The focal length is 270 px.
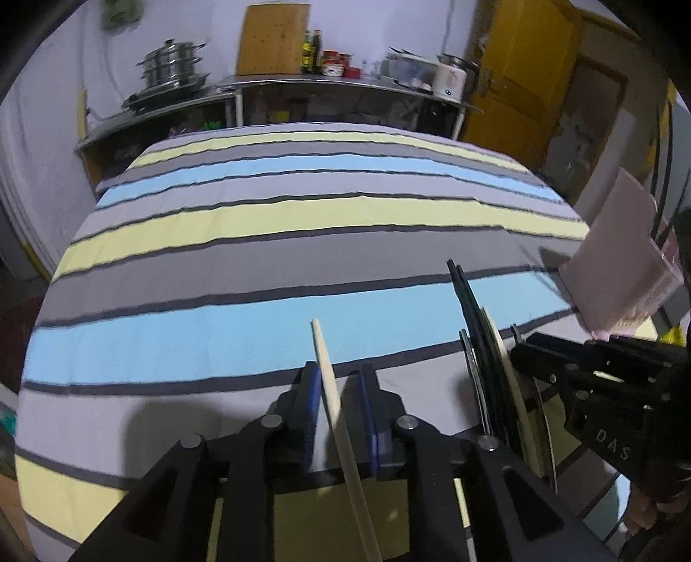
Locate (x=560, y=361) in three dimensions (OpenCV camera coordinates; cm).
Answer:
(11.9, 3.2, 10.5)

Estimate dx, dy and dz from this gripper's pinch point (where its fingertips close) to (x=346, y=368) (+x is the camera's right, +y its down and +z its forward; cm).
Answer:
(0.2, -0.1, 0.1)

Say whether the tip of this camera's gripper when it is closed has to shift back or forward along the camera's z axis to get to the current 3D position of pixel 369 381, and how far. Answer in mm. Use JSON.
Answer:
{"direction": "back", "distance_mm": 27}

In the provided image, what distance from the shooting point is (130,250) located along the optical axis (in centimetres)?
15.9

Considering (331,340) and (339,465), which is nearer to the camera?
(339,465)

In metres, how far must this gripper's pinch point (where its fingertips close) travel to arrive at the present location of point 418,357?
0.043

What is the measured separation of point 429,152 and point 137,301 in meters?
0.405

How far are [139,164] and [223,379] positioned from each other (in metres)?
0.353

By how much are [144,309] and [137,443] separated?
8.3cm

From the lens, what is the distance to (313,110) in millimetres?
1094

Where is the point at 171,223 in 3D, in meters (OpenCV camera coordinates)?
(-0.142, -0.065, 0.181)

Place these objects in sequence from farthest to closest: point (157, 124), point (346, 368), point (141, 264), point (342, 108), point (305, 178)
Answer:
1. point (342, 108)
2. point (157, 124)
3. point (305, 178)
4. point (141, 264)
5. point (346, 368)

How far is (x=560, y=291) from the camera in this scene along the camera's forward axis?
0.192 metres

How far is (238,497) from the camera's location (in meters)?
0.048

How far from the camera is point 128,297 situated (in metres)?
0.135

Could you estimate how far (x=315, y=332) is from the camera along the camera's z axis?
14.1cm

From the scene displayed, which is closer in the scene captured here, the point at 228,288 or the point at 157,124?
the point at 228,288

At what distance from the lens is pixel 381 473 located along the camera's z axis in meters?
0.064

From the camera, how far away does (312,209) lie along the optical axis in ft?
0.677

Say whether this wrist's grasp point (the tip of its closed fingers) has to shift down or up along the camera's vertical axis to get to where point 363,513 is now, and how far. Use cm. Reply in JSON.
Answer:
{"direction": "down", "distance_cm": 5.7}

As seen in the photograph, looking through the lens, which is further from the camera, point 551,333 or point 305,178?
point 305,178

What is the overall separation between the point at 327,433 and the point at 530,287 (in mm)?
197

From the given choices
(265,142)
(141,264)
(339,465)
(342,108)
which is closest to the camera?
(339,465)

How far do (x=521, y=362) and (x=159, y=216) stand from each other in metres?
0.301

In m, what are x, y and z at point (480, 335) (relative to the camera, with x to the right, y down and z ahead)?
(0.087, 0.021, 0.149)

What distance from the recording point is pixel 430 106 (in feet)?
3.880

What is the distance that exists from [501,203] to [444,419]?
28.3 centimetres
